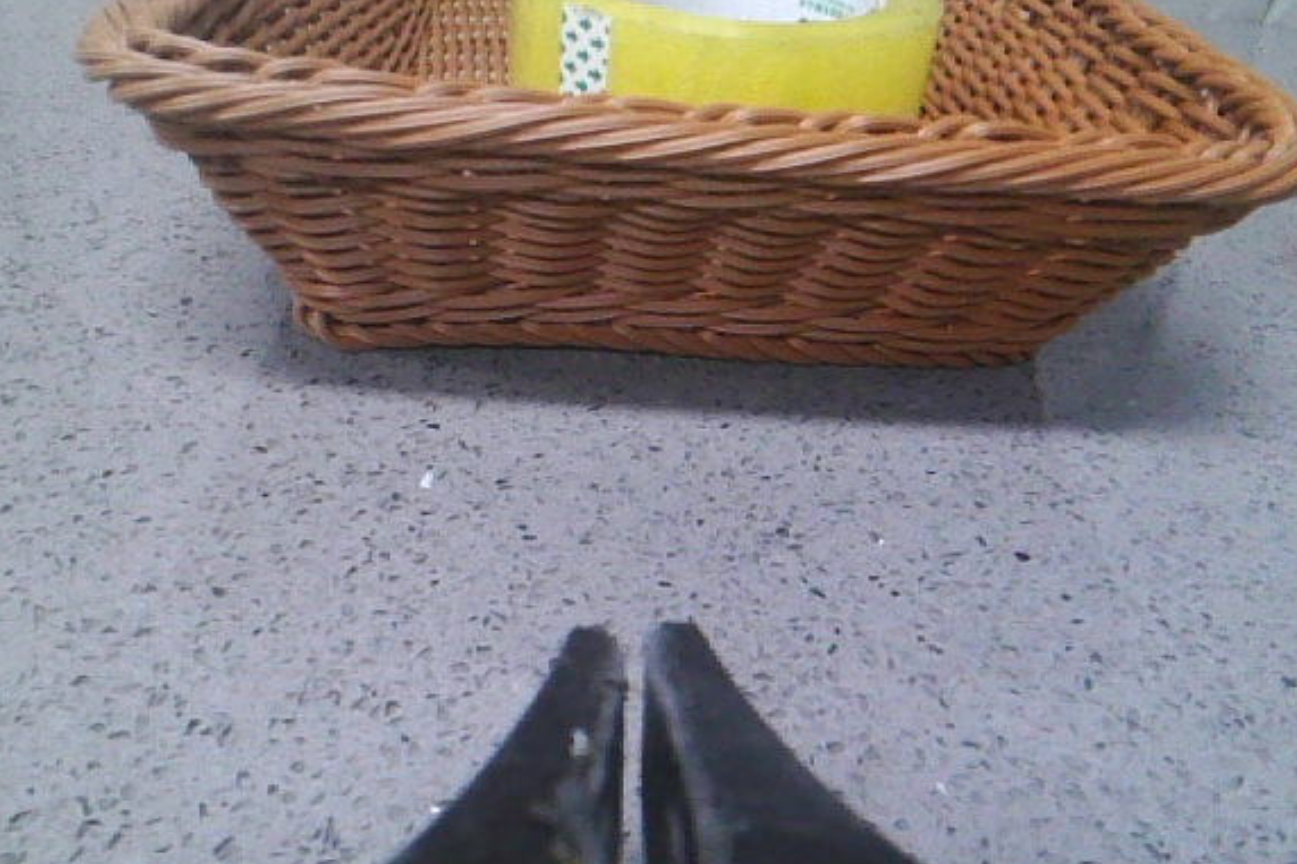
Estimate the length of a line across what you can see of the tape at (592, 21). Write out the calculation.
Physical size ≈ 10.6 cm
Edge pixels: (510, 8), (936, 37)
Size in pixels = √((936 − 510)² + (37 − 8)²) = 427 px
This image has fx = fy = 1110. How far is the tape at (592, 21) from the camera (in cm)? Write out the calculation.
Distance from the camera = focal length × physical size ÷ size in pixels = 1110 × 10.6 ÷ 427 = 27.6 cm
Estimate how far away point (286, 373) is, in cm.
24.4
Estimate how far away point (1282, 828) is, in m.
0.166
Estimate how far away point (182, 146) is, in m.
0.206
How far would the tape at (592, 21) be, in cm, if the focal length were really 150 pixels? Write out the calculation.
Distance from the camera = focal length × physical size ÷ size in pixels = 150 × 10.6 ÷ 427 = 3.7 cm
